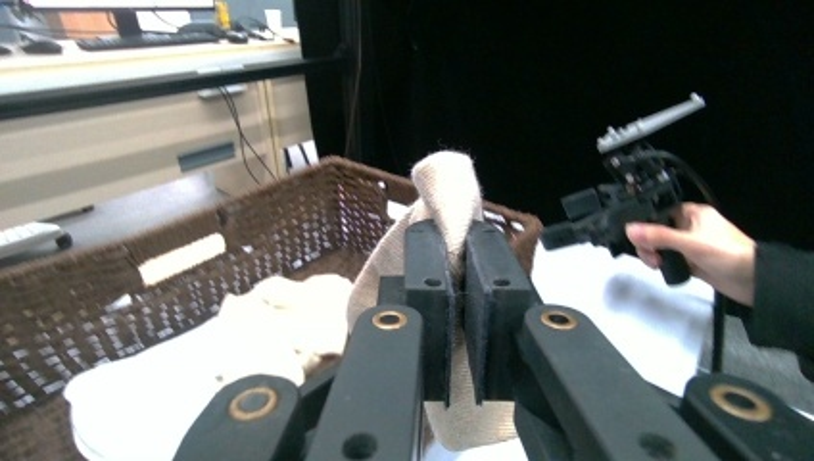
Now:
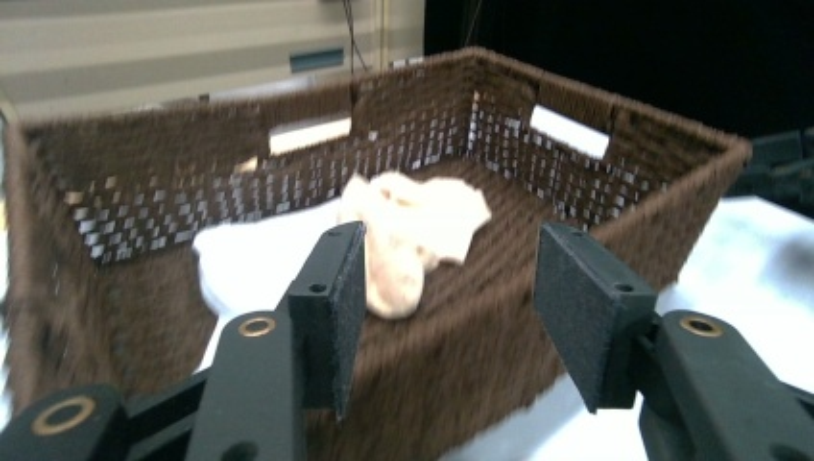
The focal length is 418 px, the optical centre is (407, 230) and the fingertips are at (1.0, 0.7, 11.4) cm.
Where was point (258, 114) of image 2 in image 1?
[125, 254]
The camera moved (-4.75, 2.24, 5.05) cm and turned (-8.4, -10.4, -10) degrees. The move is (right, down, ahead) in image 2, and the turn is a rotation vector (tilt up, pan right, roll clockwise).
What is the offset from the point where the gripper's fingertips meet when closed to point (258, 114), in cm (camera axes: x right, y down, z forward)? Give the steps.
Match in image 1: (125, 254)
Lens distortion: small
Without the rotation = (125, 254) rotated by (8.4, 10.4, 10) degrees = (227, 154)
Parallax in y = 154 − 114 = 40 px
Pixels from centre = 154 − 230 = -76 px
Depth = (focal length × move down − pixels from centre × move ahead) ÷ parallax = (418 × 2.24 − (-76) × 5.05) ÷ 40 = (936.32 − (-383.8)) ÷ 40 = 1320.12 ÷ 40 = 33.0 cm
Right of the camera ≈ -11.9 cm
Down from the camera ≈ -9.3 cm
From the fingertips = (right, down, depth) − fingertips = (-11.9, -9.3, 33.0) − (1.0, 0.7, 11.4) = (-12.9, -10.0, 21.6) cm
Would closing now pinch that exact spot? no
